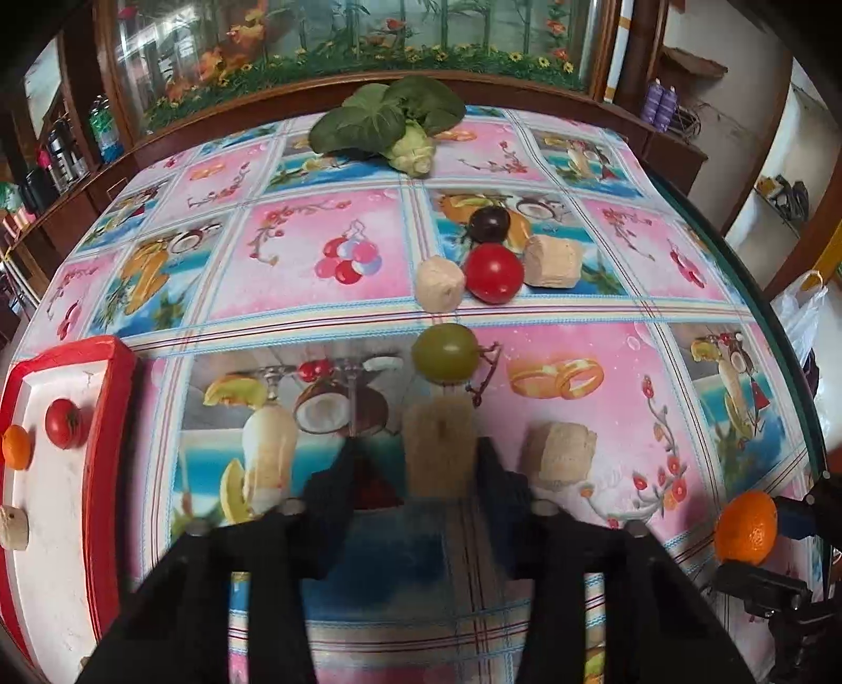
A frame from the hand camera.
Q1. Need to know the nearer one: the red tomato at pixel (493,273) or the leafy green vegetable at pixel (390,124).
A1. red tomato

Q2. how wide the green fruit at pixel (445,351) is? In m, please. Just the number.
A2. 0.027

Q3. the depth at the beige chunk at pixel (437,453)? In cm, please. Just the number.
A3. 10.7

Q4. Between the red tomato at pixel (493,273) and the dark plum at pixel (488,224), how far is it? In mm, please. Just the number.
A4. 52

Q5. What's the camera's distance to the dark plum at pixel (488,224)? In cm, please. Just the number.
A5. 17.8

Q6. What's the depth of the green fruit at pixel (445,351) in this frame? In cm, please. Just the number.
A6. 12.7

